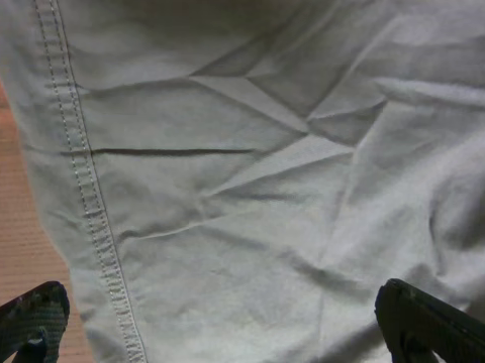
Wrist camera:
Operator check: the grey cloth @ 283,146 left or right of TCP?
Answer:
Right.
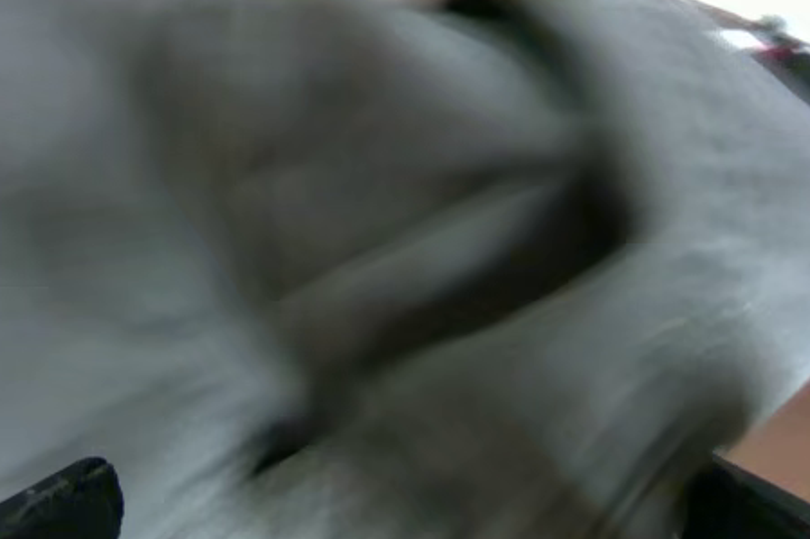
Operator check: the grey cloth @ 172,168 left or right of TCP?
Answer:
Left.
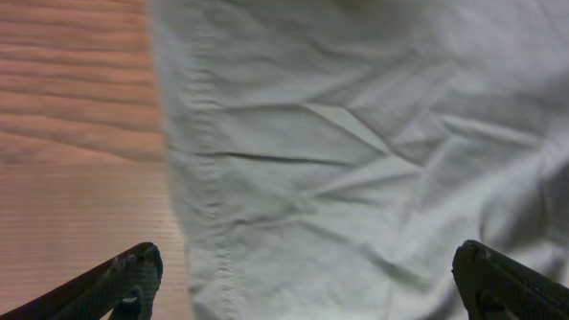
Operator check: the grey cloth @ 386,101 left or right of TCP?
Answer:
Right.
